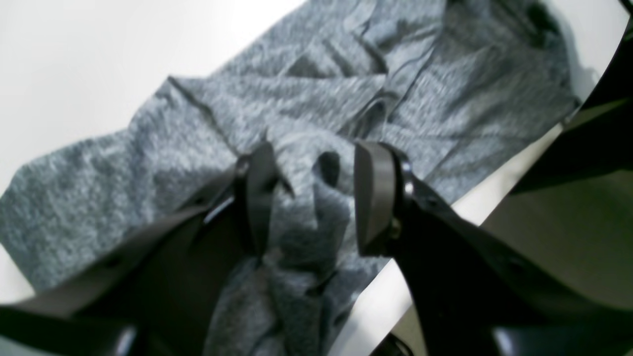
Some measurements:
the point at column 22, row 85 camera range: 0.15 m
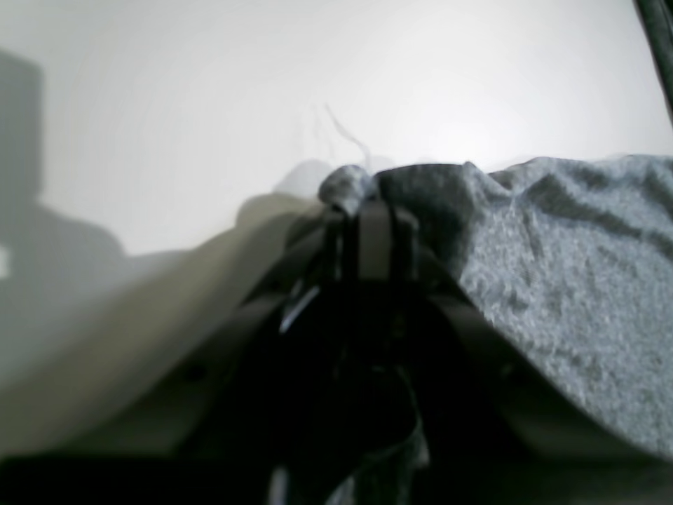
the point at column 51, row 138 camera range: 0.10 m
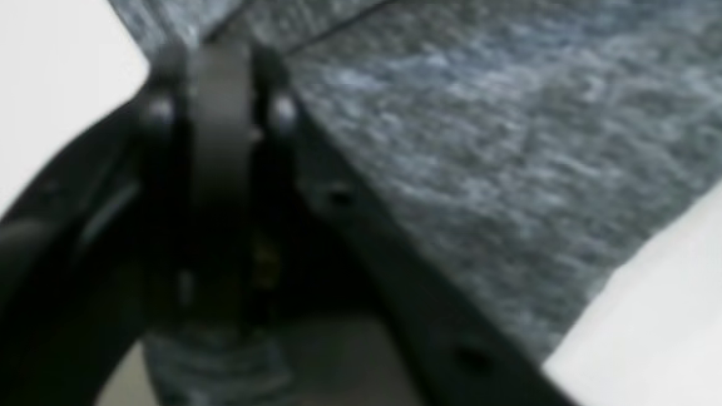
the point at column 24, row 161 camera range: 0.18 m
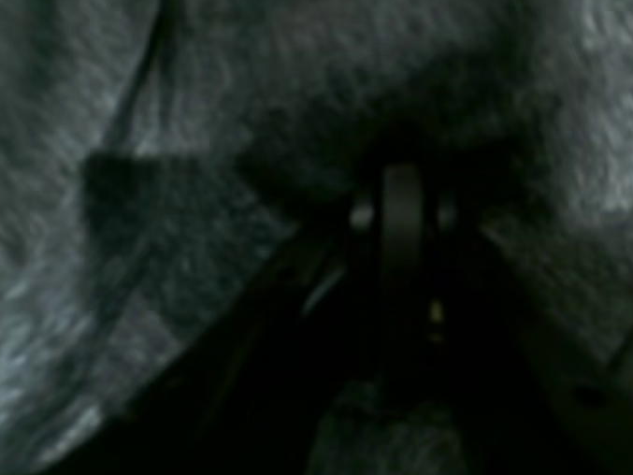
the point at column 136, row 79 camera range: 0.12 m
